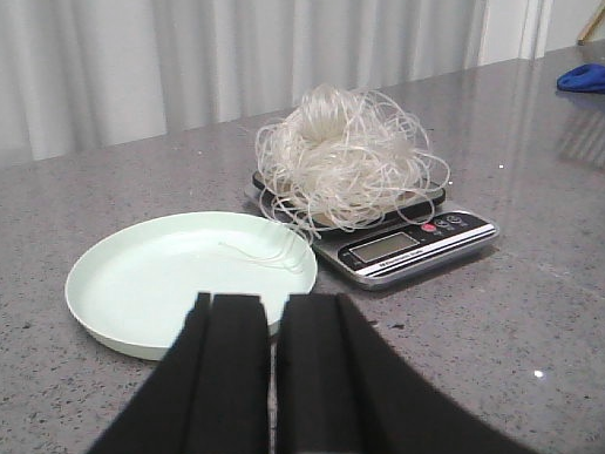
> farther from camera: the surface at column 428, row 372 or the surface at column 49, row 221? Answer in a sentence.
My answer is the surface at column 49, row 221.
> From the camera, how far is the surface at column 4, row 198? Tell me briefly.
23.2 inches.
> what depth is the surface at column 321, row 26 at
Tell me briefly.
35.3 inches, roughly.
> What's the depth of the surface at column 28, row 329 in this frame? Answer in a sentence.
It's roughly 15.6 inches from the lens.
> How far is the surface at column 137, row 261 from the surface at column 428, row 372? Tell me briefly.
Best guess: 9.6 inches.
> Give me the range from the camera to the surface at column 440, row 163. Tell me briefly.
Roughly 26.4 inches from the viewpoint.
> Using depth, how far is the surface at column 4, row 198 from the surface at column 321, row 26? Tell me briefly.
About 21.3 inches apart.
